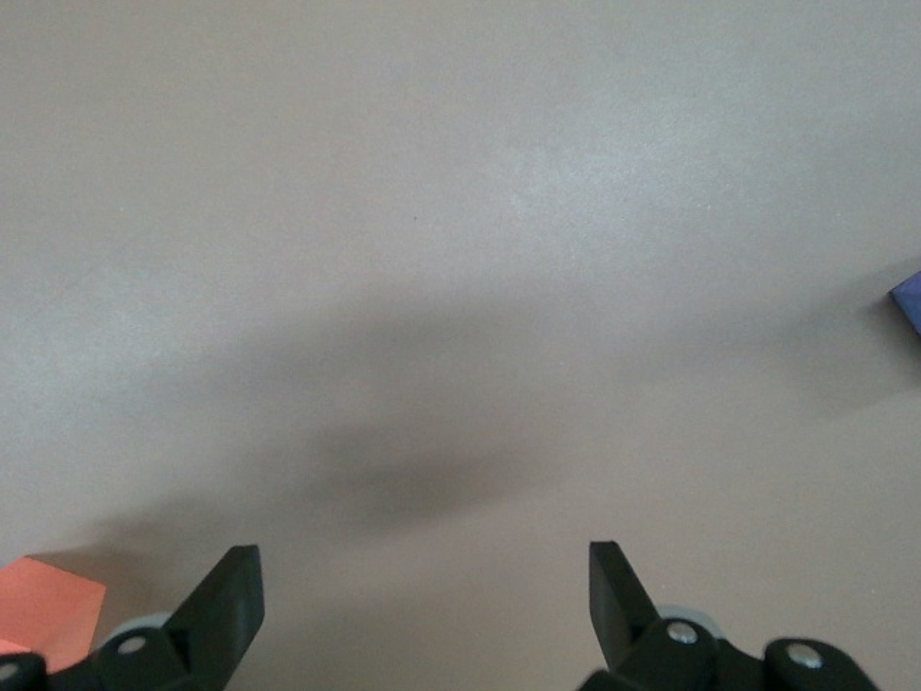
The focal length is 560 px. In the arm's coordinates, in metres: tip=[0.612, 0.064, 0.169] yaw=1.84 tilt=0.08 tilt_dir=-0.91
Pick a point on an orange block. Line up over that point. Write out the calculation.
Orange block: pixel (49, 605)
Going straight down, the gripper lands at: (464, 405)
Gap right in the picture: about -0.253 m
Gap up in the picture: about -0.118 m
Picture right, in the arm's axes = (cos(yaw), sin(yaw)) = (cos(1.84), sin(1.84)) = (-0.266, 0.964)
Picture up, in the arm's axes = (-sin(yaw), cos(yaw)) = (-0.964, -0.266)
Move = gap right * picture right + gap up * picture up = -0.253 * (-0.266, 0.964) + (-0.118) * (-0.964, -0.266) = (0.181, -0.213) m
Target = tip + move = (0.612, 0.064) + (0.181, -0.213) = (0.793, -0.149) m
Distance to move = sqrt(0.181^2 + (-0.213)^2) = 0.280 m
Already lined up (within 0.02 m)? 0.280 >= 0.02, so no
